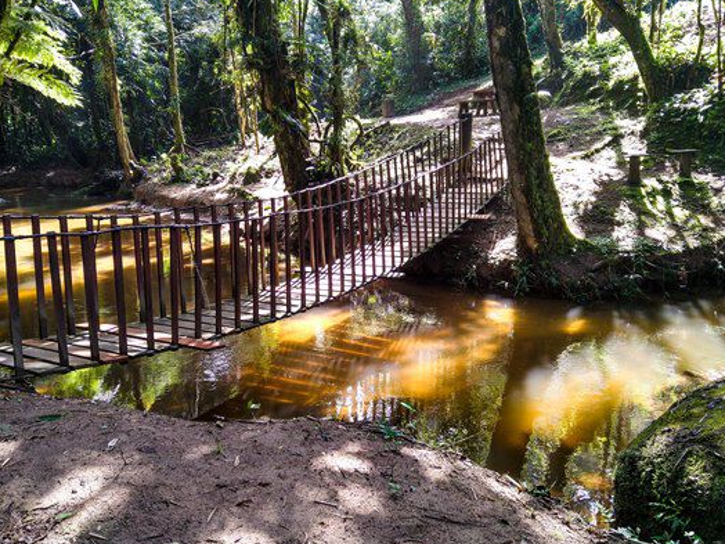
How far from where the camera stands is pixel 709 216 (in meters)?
9.67

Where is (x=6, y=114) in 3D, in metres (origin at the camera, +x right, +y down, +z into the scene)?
(-11.90, -5.26, 22.30)

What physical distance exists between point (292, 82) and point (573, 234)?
4.57 metres

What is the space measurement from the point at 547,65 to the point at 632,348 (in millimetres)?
13696

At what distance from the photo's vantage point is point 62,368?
14.8 feet

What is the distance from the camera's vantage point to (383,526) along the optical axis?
2980mm

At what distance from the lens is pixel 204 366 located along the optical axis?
6791 millimetres

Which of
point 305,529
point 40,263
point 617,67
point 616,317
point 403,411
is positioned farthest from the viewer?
point 617,67

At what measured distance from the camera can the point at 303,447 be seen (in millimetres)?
3693

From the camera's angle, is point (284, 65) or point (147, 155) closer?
point (284, 65)

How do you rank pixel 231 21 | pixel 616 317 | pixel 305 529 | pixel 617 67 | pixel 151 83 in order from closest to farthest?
pixel 305 529, pixel 616 317, pixel 231 21, pixel 617 67, pixel 151 83

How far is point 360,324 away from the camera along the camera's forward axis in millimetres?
8336

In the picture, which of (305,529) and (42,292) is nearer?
(305,529)

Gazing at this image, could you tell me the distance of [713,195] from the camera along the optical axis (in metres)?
10.2

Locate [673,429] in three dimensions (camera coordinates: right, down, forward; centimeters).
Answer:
(184, 93, 383)

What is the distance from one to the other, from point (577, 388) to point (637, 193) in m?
5.33

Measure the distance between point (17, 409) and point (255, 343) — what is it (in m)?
3.83

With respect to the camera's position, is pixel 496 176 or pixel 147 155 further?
pixel 147 155

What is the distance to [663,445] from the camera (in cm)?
373

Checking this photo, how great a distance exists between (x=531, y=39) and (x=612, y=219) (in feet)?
58.2

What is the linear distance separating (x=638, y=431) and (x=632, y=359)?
181cm

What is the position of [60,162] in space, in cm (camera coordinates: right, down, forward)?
(-1207, -435, 2658)

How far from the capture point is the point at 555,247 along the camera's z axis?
29.7 ft
